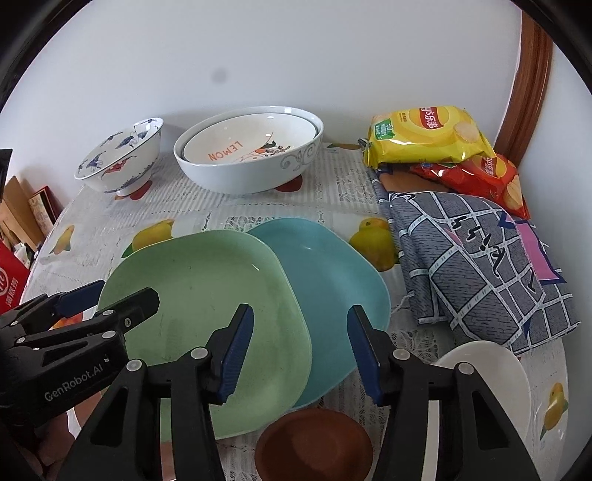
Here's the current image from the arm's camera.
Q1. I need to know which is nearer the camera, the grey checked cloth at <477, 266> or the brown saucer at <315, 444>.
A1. The brown saucer

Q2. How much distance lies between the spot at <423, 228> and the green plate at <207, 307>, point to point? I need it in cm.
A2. About 18.5cm

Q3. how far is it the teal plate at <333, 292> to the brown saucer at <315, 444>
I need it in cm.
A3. About 12.2cm

